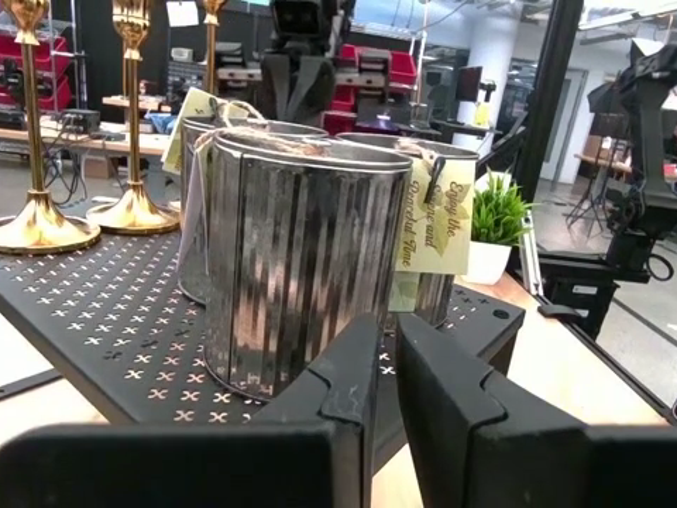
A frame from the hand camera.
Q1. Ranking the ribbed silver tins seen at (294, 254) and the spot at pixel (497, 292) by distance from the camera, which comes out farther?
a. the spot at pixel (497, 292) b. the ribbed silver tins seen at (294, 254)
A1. a

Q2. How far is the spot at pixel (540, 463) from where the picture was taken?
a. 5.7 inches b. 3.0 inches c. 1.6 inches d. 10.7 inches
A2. c

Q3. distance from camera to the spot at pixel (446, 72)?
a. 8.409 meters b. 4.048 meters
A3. b

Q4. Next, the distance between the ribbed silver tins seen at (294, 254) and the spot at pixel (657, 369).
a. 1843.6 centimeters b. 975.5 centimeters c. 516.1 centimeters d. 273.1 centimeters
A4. d

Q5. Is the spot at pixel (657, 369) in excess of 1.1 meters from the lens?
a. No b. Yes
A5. b

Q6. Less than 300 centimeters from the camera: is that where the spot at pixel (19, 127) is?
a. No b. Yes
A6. b

